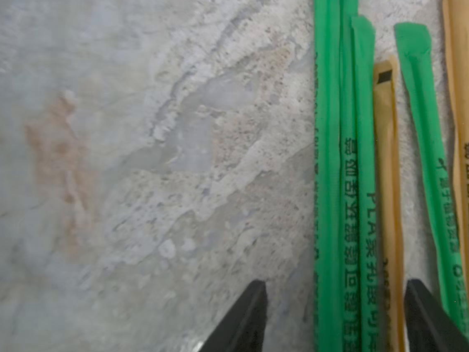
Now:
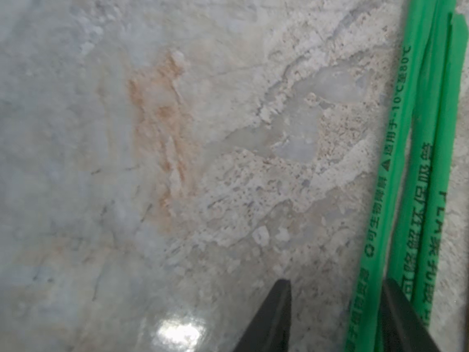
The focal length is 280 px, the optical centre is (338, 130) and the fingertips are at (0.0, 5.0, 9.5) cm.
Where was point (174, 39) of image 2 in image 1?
[63, 79]
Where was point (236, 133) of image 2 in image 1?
[132, 156]
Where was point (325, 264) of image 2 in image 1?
[234, 265]
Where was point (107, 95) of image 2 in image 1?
[6, 143]
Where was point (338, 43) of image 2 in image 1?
[222, 53]
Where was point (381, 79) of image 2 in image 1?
[270, 79]
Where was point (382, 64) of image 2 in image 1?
[269, 65]
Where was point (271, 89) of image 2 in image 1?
[161, 109]
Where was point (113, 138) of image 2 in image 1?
[16, 181]
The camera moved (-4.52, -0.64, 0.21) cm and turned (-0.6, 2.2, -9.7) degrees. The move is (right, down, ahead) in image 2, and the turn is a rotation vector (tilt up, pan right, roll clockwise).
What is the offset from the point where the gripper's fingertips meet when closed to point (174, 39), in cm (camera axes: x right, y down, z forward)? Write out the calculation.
In image 1: (63, 79)
Lens distortion: small
Without the rotation = (63, 79) rotated by (0.6, -2.2, 9.7) degrees = (54, 25)
Parallax in x = 54 − 174 = -120 px
Pixels from centre = 54 − 338 = -284 px
Depth = (focal length × move right − pixels from centre × move ahead) ÷ parallax = (280 × (-4.52) − (-284) × 0.21) ÷ (-120) = (-1265.6 − (-59.64)) ÷ (-120) = -1205.96 ÷ (-120) = 10.0 cm
Right of the camera ≈ -5.8 cm
Down from the camera ≈ -3.1 cm
From the fingertips = (right, down, depth) − fingertips = (-5.8, -3.1, 10.0) − (0.0, 5.0, 9.5) = (-5.8, -8.1, 0.5) cm
Between the fingers? no
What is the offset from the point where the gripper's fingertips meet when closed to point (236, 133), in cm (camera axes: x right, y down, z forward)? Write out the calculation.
In image 1: (132, 156)
Lens distortion: small
Without the rotation = (132, 156) rotated by (0.6, -2.2, 9.7) degrees = (114, 117)
Parallax in x = 114 − 236 = -122 px
Pixels from centre = 114 − 338 = -224 px
Depth = (focal length × move right − pixels from centre × move ahead) ÷ parallax = (280 × (-4.52) − (-224) × 0.21) ÷ (-122) = (-1265.6 − (-47.04)) ÷ (-122) = -1218.56 ÷ (-122) = 10.0 cm
Right of the camera = (x − centre x) × depth ÷ focal length = (236 − 338) × 10.0 ÷ 280 = -3.6 cm
Down from the camera = (y − centre y) × depth ÷ focal length = (133 − 130) × 10.0 ÷ 280 = 0.1 cm
From the fingertips = (right, down, depth) − fingertips = (-3.6, 0.1, 10.0) − (0.0, 5.0, 9.5) = (-3.6, -4.9, 0.5) cm
Between the fingers? no
